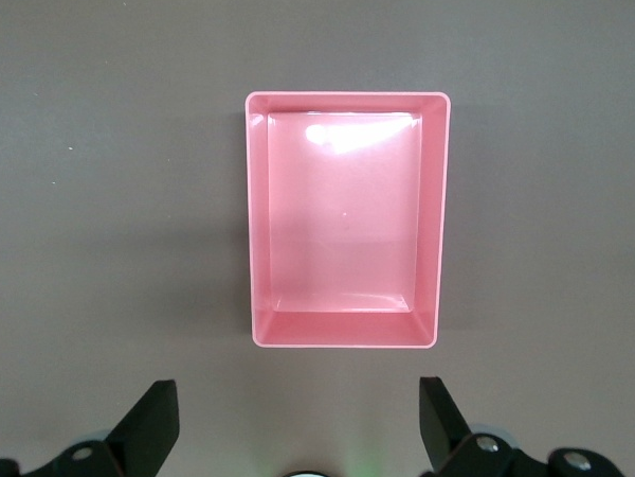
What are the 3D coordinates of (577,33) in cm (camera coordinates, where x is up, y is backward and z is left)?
(27.6, -53.7, -35.0)

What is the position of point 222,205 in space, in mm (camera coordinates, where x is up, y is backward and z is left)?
(49, -604, 139)

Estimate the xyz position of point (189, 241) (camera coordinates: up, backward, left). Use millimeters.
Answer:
(-4, -617, 191)

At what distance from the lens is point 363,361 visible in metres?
0.646

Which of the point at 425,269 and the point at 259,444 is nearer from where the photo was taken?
the point at 425,269

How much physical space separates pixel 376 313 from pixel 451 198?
20.4 centimetres

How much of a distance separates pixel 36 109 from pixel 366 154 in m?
0.475

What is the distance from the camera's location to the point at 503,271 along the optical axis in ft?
1.996

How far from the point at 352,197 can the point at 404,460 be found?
0.448 m

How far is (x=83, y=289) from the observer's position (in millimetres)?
639

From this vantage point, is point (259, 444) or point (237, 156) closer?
point (237, 156)

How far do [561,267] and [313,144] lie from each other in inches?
16.22

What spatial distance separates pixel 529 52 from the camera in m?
0.545

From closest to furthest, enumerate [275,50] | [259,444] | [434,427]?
1. [434,427]
2. [275,50]
3. [259,444]

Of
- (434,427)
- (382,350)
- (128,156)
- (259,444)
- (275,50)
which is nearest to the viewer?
(434,427)

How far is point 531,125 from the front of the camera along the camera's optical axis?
1.850 feet

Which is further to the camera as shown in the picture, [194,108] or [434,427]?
[194,108]

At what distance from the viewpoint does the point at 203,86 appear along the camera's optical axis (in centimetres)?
57.1

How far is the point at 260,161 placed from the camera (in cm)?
54.9

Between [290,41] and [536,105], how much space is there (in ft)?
1.151

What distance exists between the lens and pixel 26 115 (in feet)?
1.928

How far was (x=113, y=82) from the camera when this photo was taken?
22.61 inches

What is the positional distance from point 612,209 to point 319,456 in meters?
0.598
